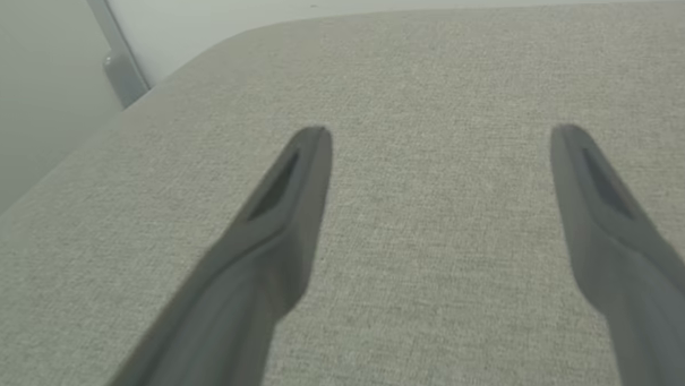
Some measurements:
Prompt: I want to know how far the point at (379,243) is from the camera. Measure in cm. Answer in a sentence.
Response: The camera sees the point at (379,243) at a depth of 26.3 cm.

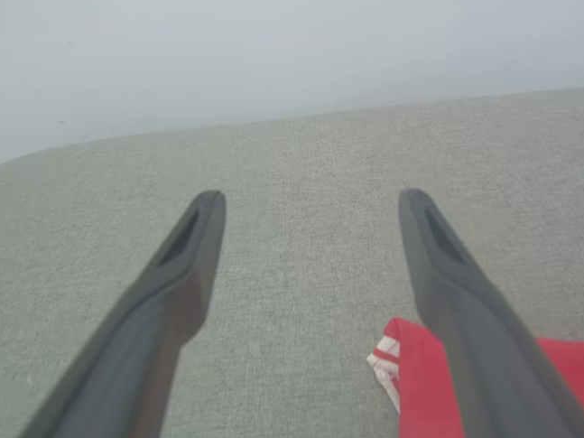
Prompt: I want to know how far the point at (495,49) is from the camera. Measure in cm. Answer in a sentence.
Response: The camera sees the point at (495,49) at a depth of 55.5 cm.

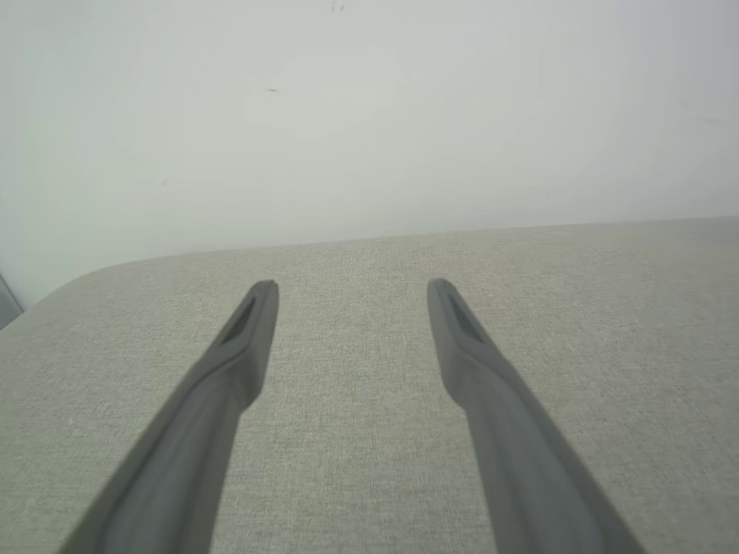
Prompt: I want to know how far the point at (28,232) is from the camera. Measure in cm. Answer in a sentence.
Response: The camera sees the point at (28,232) at a depth of 67.3 cm.

